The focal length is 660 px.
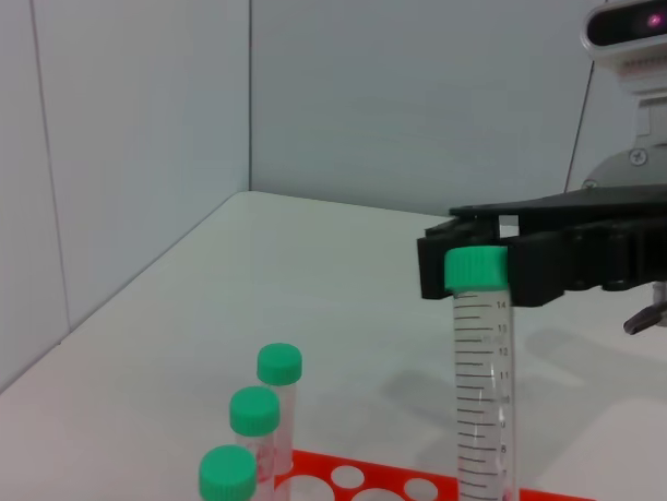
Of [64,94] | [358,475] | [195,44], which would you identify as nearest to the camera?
[358,475]

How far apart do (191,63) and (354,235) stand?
24.5 cm

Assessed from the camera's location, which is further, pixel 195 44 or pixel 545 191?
pixel 545 191

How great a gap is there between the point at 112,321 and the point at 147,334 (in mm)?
35

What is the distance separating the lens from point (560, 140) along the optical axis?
29.33 inches

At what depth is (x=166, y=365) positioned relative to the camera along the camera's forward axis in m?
0.49

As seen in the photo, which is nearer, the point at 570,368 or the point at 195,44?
the point at 570,368

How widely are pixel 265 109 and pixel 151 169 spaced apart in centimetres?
23.7

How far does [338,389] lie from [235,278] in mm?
183

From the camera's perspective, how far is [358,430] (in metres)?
0.44

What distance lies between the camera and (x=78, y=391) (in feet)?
1.49

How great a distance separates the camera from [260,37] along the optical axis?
761 mm

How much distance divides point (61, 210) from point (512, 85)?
1.598 ft

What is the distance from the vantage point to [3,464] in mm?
390

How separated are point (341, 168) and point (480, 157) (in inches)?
6.48

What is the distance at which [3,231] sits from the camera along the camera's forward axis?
42.4 centimetres

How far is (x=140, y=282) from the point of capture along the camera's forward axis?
0.60 metres

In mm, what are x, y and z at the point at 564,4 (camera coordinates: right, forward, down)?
(236, 688, -251)

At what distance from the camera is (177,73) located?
0.61 meters

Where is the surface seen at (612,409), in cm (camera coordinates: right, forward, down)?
(19.9, 48.2, 11.4)

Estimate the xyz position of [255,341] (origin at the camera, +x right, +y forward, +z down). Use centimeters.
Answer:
(-6.1, 52.5, 7.2)

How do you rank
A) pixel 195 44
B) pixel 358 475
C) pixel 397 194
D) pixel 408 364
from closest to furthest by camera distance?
pixel 358 475
pixel 408 364
pixel 195 44
pixel 397 194

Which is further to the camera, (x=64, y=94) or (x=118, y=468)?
(x=64, y=94)
